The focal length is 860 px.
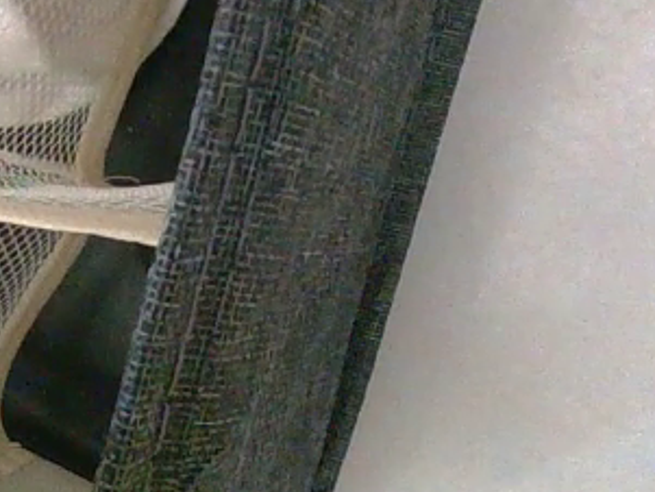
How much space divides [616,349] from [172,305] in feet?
0.36

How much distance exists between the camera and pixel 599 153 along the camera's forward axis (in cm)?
15.9

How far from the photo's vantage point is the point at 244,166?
7.6 centimetres

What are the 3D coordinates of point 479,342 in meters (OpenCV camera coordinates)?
(0.028, 0.018, 0.167)

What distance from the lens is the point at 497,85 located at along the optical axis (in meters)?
0.16

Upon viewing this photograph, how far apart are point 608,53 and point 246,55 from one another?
10.3cm

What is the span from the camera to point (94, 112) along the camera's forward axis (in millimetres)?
157

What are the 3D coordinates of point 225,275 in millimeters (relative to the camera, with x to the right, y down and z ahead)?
(-10, 3, 78)

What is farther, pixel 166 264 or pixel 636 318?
pixel 636 318

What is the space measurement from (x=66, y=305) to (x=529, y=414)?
9.7 centimetres

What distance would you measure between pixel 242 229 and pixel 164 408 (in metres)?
0.02

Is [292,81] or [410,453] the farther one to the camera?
[410,453]

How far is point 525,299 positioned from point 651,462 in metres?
0.04

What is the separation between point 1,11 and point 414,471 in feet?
0.38

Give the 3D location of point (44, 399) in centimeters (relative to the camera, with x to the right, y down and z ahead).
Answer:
(-6.4, 3.5, 18.6)

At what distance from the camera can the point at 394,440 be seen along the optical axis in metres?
0.17

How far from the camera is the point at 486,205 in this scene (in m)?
0.17

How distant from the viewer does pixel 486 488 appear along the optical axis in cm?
16.8

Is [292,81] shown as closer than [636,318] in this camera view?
Yes

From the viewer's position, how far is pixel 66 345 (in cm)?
18.5

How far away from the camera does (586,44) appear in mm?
159
